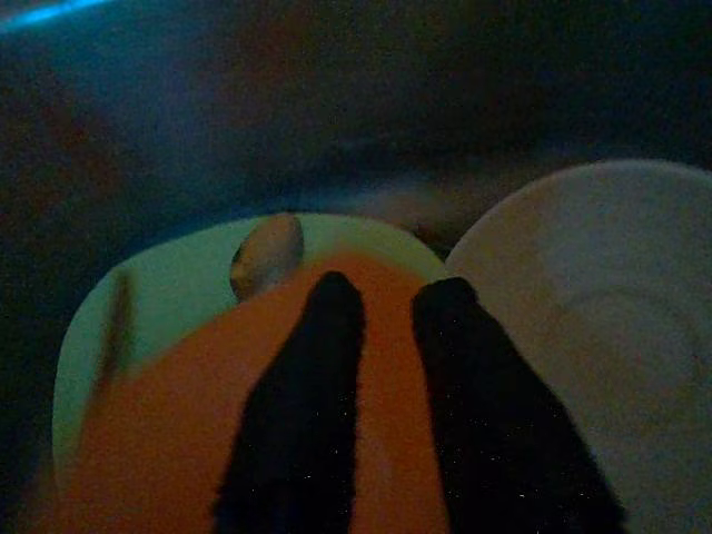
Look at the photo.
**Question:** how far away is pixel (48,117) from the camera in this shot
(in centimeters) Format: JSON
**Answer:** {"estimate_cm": 21.3}

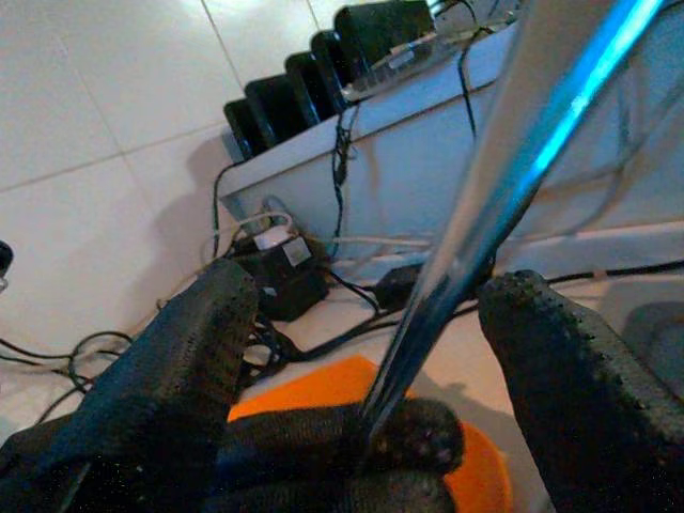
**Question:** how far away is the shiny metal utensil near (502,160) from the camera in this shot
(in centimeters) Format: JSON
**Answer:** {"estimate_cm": 5.6}

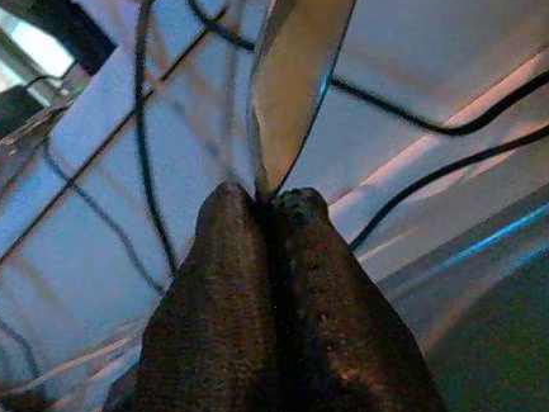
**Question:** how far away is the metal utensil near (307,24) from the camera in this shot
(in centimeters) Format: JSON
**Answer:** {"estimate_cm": 8.9}

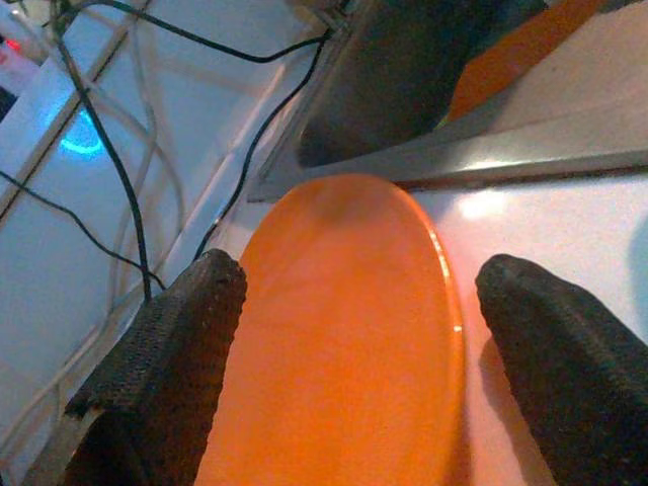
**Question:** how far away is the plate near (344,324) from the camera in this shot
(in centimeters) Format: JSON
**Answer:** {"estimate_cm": 17.3}

